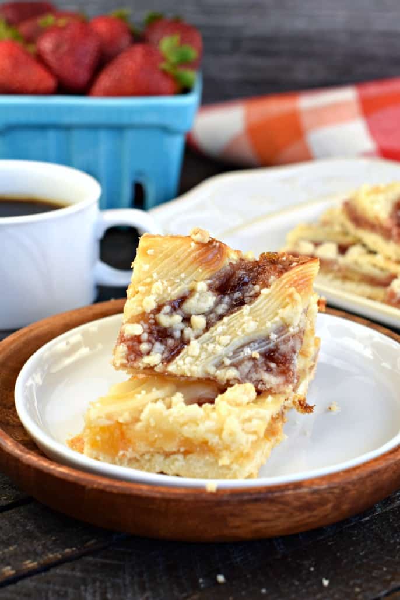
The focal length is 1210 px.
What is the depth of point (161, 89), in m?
0.570
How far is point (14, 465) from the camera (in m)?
0.352
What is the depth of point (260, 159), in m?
0.688
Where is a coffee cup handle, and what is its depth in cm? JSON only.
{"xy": [121, 220], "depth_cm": 47.9}
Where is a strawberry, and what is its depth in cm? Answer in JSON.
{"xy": [147, 71], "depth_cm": 56.7}
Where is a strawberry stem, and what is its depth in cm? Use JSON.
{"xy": [178, 60], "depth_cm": 58.4}
